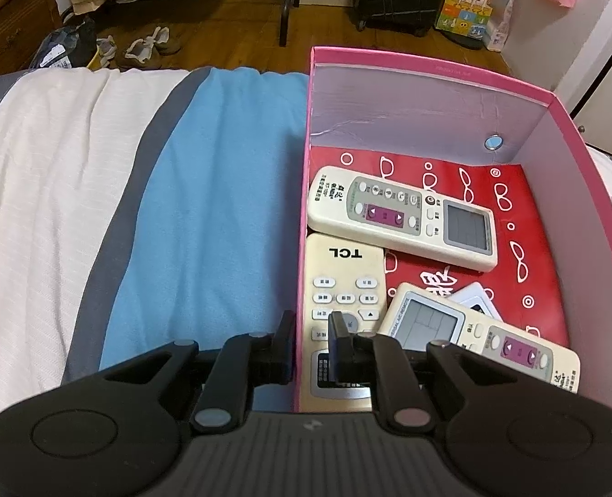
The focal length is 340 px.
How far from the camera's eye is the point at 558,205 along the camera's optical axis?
21.8cm

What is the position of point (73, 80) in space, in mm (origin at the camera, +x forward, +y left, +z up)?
(337, 311, 221)

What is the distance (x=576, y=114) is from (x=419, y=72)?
133.2 centimetres

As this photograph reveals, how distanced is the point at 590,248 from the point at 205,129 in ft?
1.108

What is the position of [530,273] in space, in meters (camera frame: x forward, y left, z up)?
(0.226, -0.175, -0.020)

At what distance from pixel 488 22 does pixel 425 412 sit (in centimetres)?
178.2

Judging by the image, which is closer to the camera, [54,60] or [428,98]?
[428,98]

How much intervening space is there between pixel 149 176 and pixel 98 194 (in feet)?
0.166

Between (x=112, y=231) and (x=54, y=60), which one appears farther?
(x=54, y=60)

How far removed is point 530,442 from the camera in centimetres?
4.7

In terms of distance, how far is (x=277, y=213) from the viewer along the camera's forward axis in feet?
0.865

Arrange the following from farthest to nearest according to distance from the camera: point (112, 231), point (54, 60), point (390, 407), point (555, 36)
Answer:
1. point (555, 36)
2. point (54, 60)
3. point (112, 231)
4. point (390, 407)

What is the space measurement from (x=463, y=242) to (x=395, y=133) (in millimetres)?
104

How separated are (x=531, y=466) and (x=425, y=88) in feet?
0.799

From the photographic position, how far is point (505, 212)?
25.1 centimetres

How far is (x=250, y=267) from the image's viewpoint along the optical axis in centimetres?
24.3

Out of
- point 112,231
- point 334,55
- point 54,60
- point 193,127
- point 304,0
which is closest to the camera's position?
point 334,55

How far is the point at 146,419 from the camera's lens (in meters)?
0.057

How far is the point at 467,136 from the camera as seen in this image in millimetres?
257

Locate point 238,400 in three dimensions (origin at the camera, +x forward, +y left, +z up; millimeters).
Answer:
(66, 14, -32)

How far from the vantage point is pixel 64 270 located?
0.226m

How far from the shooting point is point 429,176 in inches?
10.41

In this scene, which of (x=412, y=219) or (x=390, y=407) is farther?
(x=412, y=219)
